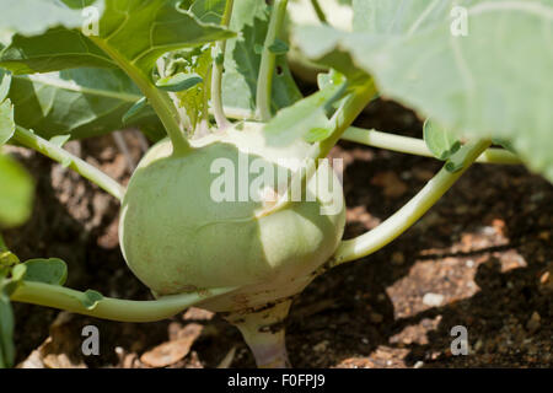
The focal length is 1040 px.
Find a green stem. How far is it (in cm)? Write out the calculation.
Location: (109, 303)
Opposite edges: (11, 296), (232, 289)
Span in the image = √((232 - 11)² + (296 - 289)²) = 221 px
Real span ≈ 8.0 cm
Distance = focal length × real span / span in the image = 1040 × 8.0 / 221 = 37.6 cm
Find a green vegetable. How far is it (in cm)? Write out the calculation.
Location: (225, 229)
Opposite edges: (122, 211), (341, 236)
Span in the image = √((341 - 122)² + (236 - 211)²) = 220 px
Real span ≈ 8.1 cm
Distance = focal length × real span / span in the image = 1040 × 8.1 / 220 = 38.3 cm
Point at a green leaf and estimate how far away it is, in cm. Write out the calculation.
Location: (198, 90)
Opposite edges: (194, 48), (194, 128)
Span in the image = 128 - 48 = 80 px
Real span ≈ 3.1 cm
Distance = focal length × real span / span in the image = 1040 × 3.1 / 80 = 40.3 cm
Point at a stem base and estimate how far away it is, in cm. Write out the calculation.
Location: (264, 333)
Opposite edges: (257, 311), (278, 367)
Span in the image = √((278 - 257)² + (367 - 311)²) = 60 px
Real span ≈ 2.5 cm
Distance = focal length × real span / span in the image = 1040 × 2.5 / 60 = 43.3 cm
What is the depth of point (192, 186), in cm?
37.7
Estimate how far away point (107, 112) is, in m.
0.459
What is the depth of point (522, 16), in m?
0.310
